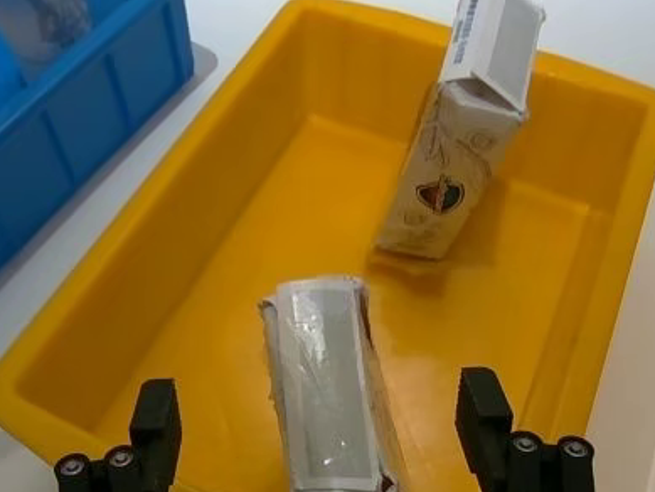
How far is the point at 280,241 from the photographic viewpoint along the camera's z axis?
32.6 centimetres

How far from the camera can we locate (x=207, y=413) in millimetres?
275

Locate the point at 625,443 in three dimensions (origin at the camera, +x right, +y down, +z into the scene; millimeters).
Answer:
(124, 83, 276)

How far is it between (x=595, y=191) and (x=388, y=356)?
13.2 cm

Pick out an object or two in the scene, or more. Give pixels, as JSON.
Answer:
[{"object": "cream packet", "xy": [322, 381]}]

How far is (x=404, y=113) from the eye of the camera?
0.346m

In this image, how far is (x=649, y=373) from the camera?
0.295 meters

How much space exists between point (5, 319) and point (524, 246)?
25.1cm

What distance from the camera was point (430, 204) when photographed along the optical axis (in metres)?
0.279

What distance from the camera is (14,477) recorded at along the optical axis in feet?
0.852

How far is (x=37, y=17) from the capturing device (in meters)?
0.335

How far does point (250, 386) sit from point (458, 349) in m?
0.093

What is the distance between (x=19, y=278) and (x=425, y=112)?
8.22 inches

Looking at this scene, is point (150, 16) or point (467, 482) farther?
point (150, 16)

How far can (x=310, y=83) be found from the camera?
1.170 ft

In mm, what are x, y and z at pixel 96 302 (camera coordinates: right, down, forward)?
(-85, 21, 238)

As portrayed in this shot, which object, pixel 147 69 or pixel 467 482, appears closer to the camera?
pixel 467 482

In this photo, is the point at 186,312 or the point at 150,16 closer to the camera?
the point at 186,312
